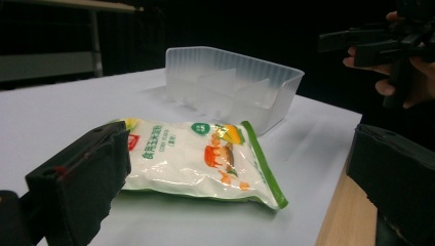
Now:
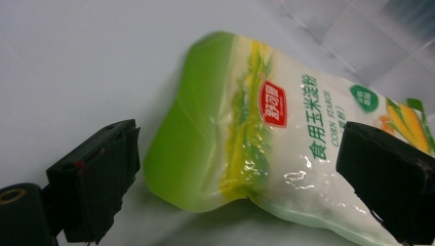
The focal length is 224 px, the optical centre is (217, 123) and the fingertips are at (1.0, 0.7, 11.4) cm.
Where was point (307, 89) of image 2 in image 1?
[154, 132]
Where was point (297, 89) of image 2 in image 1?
[147, 133]
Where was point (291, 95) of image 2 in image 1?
[142, 137]
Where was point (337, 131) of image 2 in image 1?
[165, 145]
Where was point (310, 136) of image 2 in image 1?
[144, 150]
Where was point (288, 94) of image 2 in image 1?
[141, 137]
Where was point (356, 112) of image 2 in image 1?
[188, 135]
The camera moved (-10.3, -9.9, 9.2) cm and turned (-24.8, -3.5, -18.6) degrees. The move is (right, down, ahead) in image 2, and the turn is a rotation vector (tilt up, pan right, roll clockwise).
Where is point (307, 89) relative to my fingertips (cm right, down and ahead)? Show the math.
Same point in image 1: (154, 132)
Lens distortion: small
With the camera's turn undone = (154, 132) rotated by (24.8, 3.5, 18.6) degrees = (180, 12)
Disparity in x = 180 - 307 = -127 px
Pixels from centre = 180 - 217 = -37 px
Depth = (focal length * move right - pixels from centre * move ahead) / disparity = (224 * (-10.3) - (-37) * 9.2) / (-127) = (-2307.2 - (-340.4)) / (-127) = -1966.8 / (-127) = 15.5 cm
Right of the camera = (x - centre x) * depth / focal length = (307 - 217) * 15.5 / 224 = 6.2 cm
Down from the camera = (y - centre y) * depth / focal length = (89 - 123) * 15.5 / 224 = -2.4 cm
From the fingertips = (right, down, depth) - fingertips = (6.2, -2.4, 15.5) - (1.0, 0.7, 11.4) = (5.2, -3.1, 4.1) cm
Between the fingers? no
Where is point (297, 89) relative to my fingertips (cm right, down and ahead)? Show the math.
Same point in image 1: (147, 133)
Lens distortion: small
With the camera's turn undone = (147, 133) rotated by (24.8, 3.5, 18.6) degrees = (173, 10)
Disparity in x = 173 - 297 = -124 px
Pixels from centre = 173 - 217 = -44 px
Depth = (focal length * move right - pixels from centre * move ahead) / disparity = (224 * (-10.3) - (-44) * 9.2) / (-124) = (-2307.2 - (-404.8)) / (-124) = -1902.4 / (-124) = 15.3 cm
Right of the camera = (x - centre x) * depth / focal length = (297 - 217) * 15.3 / 224 = 5.5 cm
Down from the camera = (y - centre y) * depth / focal length = (89 - 123) * 15.3 / 224 = -2.3 cm
From the fingertips = (right, down, depth) - fingertips = (5.5, -2.3, 15.3) - (1.0, 0.7, 11.4) = (4.5, -3.0, 3.9) cm
Between the fingers? no
